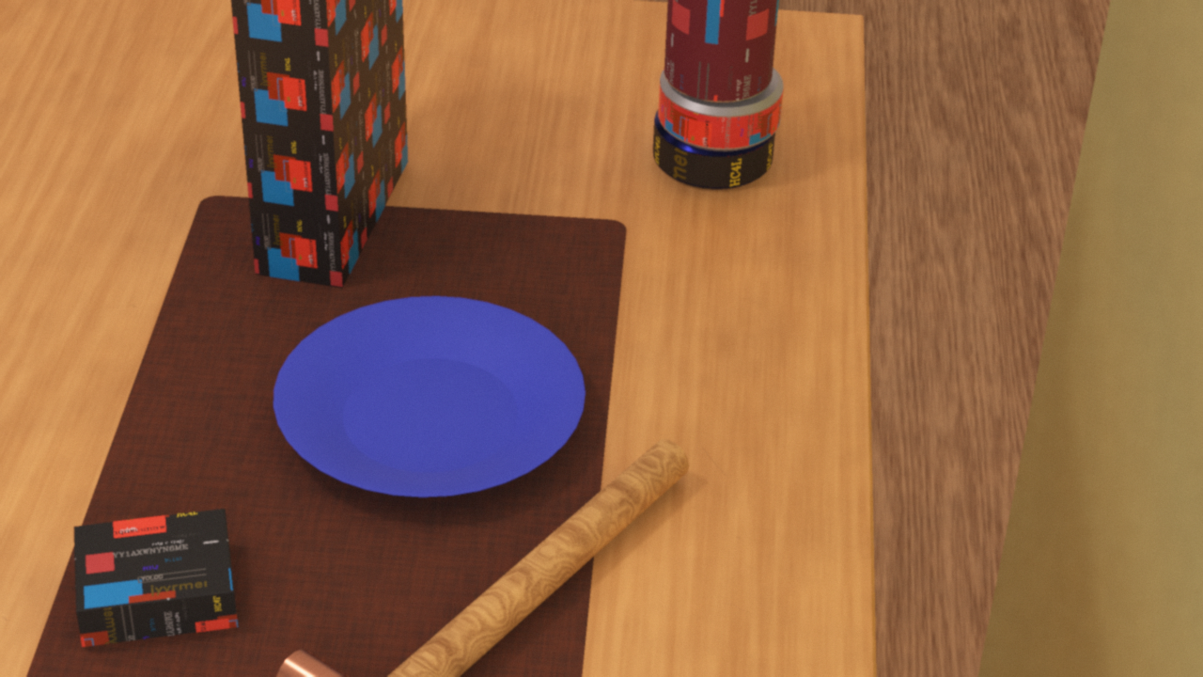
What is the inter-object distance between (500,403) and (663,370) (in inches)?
4.26

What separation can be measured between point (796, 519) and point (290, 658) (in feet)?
1.01

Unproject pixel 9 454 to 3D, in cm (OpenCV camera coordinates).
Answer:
(-34.8, 6.8, 129.1)

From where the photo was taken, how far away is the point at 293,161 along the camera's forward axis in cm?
136.8

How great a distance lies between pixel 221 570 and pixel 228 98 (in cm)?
51.8

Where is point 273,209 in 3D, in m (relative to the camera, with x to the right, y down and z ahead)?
(-0.209, -0.082, 1.395)

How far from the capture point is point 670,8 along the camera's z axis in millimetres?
1459

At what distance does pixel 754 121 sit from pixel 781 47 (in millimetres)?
206

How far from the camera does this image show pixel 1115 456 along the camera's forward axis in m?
1.55

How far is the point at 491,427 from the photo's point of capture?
51.76 inches

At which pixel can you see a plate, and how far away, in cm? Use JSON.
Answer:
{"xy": [429, 396], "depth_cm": 133.6}

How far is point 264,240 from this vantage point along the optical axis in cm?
141.2

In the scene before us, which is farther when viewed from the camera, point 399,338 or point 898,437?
point 898,437

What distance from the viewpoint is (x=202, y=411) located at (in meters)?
1.32

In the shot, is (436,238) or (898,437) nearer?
(436,238)

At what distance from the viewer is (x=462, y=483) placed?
4.125ft

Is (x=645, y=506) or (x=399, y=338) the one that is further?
(x=399, y=338)

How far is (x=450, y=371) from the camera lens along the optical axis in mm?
1354
